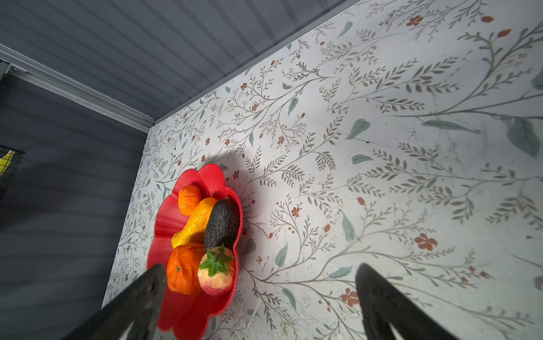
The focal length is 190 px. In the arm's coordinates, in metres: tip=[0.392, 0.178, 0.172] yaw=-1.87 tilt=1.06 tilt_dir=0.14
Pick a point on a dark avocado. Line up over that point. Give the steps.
Dark avocado: at (223, 223)
Going straight down, the gripper lands at: (347, 266)
Error right in the picture ≈ -0.155 m
Error up in the picture ≈ 0.054 m
Picture right, in the arm's axes = (cos(yaw), sin(yaw)) = (cos(-1.87), sin(-1.87)) = (-0.295, -0.956)
Picture up, in the arm's axes = (-sin(yaw), cos(yaw)) = (0.956, -0.295)
Move = error right · picture right + error up · picture up = -0.155 · (-0.295, -0.956) + 0.054 · (0.956, -0.295) = (0.097, 0.132) m
New position = tip + move = (0.392, 0.178) + (0.097, 0.132) = (0.489, 0.310) m
Length of the move = √(0.097² + 0.132²) = 0.164 m
Lined up before moving (within 0.02 m)? 0.164 ≥ 0.02, so no
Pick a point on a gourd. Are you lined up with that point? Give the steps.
Gourd: at (193, 233)
Going straight down, the gripper lands at: (347, 266)
Error right in the picture ≈ -0.238 m
Error up in the picture ≈ 0.048 m
Picture right, in the arm's axes = (cos(yaw), sin(yaw)) = (cos(-1.87), sin(-1.87)) = (-0.295, -0.956)
Picture up, in the arm's axes = (-sin(yaw), cos(yaw)) = (0.956, -0.295)
Move = error right · picture right + error up · picture up = -0.238 · (-0.295, -0.956) + 0.048 · (0.956, -0.295) = (0.116, 0.213) m
New position = tip + move = (0.392, 0.178) + (0.116, 0.213) = (0.508, 0.391) m
Length of the move = √(0.116² + 0.213²) = 0.243 m
Lined up (within 0.02 m)? 0.243 ≥ 0.02, so no
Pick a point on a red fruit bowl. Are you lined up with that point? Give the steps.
Red fruit bowl: at (187, 312)
Going straight down, the gripper lands at: (347, 266)
Error right in the picture ≈ -0.245 m
Error up in the picture ≈ -0.062 m
Picture right, in the arm's axes = (cos(yaw), sin(yaw)) = (cos(-1.87), sin(-1.87)) = (-0.295, -0.956)
Picture up, in the arm's axes = (-sin(yaw), cos(yaw)) = (0.956, -0.295)
Move = error right · picture right + error up · picture up = -0.245 · (-0.295, -0.956) + (-0.062) · (0.956, -0.295) = (0.013, 0.253) m
New position = tip + move = (0.392, 0.178) + (0.013, 0.253) = (0.405, 0.431) m
Length of the move = √(0.013² + 0.253²) = 0.253 m
Lined up (within 0.02 m)? 0.253 ≥ 0.02, so no
